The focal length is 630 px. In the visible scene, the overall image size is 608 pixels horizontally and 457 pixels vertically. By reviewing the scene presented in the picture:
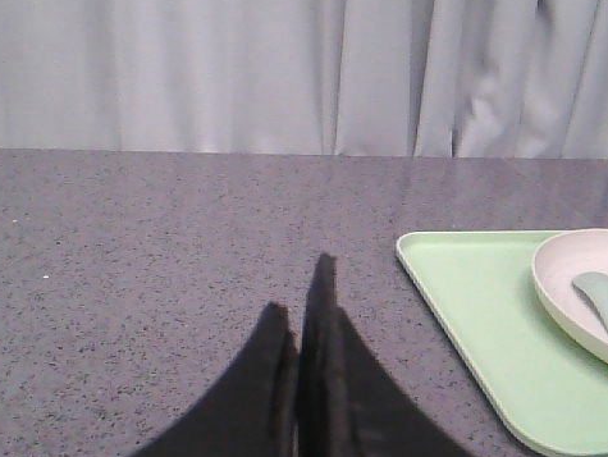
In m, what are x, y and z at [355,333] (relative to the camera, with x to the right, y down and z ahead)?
(0.008, 0.017, 0.102)

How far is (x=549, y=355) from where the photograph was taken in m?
0.447

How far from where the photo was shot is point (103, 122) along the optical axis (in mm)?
726

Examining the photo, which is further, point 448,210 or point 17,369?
point 448,210

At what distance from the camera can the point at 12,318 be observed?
44.0 cm

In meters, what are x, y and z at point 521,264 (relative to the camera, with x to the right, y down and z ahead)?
(0.195, 0.032, 0.565)

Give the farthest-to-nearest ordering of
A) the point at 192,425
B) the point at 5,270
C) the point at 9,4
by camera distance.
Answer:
1. the point at 9,4
2. the point at 5,270
3. the point at 192,425

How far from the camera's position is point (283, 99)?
75.3cm

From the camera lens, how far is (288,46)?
72.4cm

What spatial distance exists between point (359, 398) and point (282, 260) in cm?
46.3

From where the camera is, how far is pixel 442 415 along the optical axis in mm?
389

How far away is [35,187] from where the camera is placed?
0.631 metres

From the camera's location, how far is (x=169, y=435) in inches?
2.80

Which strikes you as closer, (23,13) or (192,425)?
(192,425)

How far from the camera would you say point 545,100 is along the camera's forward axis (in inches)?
32.33

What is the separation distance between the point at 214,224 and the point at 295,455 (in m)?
0.480

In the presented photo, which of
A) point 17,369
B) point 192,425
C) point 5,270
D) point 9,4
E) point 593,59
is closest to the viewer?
point 192,425

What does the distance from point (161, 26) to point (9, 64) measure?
16.6 cm

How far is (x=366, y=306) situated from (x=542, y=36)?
1.627 feet

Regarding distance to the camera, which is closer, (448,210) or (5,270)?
(5,270)

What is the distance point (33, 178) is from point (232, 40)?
0.262 meters

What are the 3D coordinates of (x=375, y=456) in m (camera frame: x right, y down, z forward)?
(0.008, 0.024, 0.068)

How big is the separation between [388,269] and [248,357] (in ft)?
1.488
